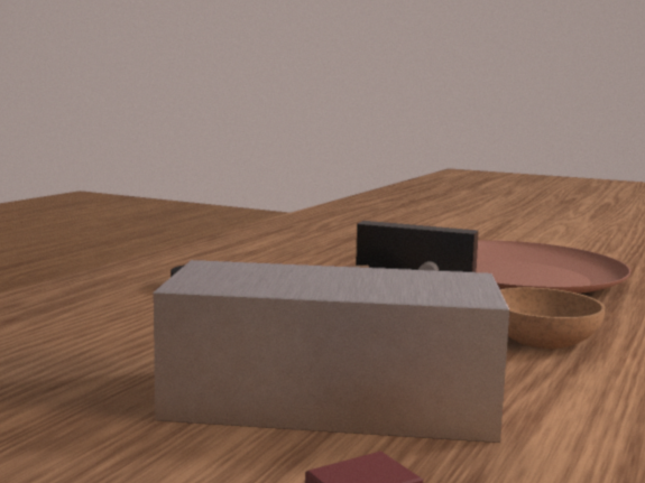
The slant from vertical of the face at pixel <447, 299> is 90°.
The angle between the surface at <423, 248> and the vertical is 0°.
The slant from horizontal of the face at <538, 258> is 15°.
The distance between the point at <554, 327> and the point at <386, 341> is 22.7cm.
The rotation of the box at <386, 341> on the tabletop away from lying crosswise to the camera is 5°.
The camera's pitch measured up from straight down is 79°.
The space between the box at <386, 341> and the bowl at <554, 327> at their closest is 9.3cm.
